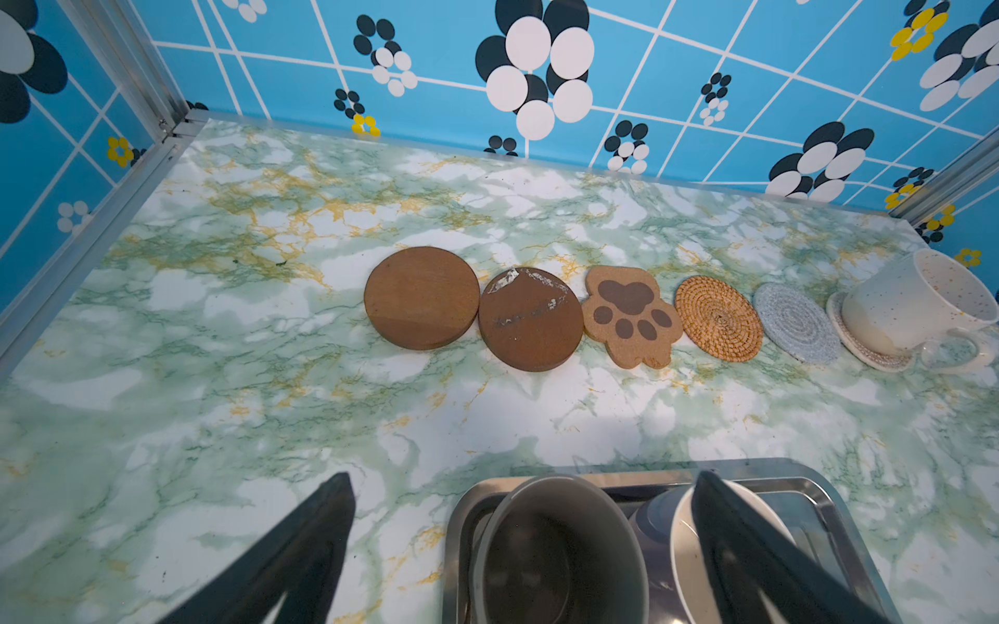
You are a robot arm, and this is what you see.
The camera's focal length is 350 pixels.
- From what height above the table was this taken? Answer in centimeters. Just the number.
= 30.9
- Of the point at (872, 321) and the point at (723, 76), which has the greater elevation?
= point at (723, 76)
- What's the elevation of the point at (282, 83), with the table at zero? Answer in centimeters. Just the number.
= 3.1
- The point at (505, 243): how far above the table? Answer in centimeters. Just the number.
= 0.0
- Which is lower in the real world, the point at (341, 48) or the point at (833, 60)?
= point at (341, 48)
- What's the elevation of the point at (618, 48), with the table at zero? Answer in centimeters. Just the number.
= 13.8
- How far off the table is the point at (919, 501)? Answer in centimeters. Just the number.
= 0.0
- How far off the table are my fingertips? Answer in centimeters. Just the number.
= 20.4
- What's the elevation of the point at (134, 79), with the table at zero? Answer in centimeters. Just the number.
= 2.4
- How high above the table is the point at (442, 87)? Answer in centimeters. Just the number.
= 5.8
